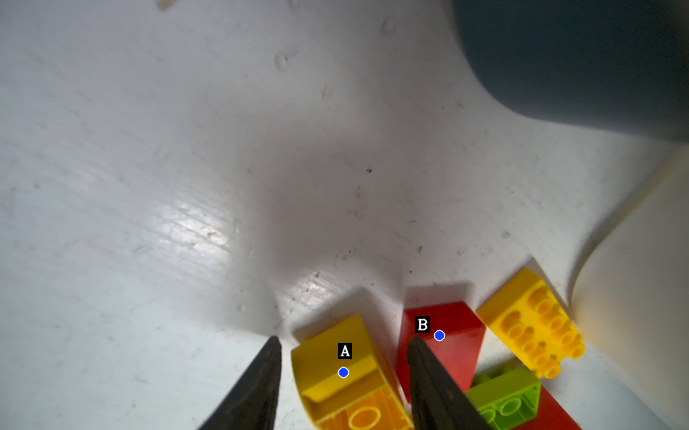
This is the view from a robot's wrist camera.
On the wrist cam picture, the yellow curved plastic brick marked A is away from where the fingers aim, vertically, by 0.004 m down.
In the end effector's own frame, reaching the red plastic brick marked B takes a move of 0.040 m to the right, 0.000 m up and 0.005 m forward.
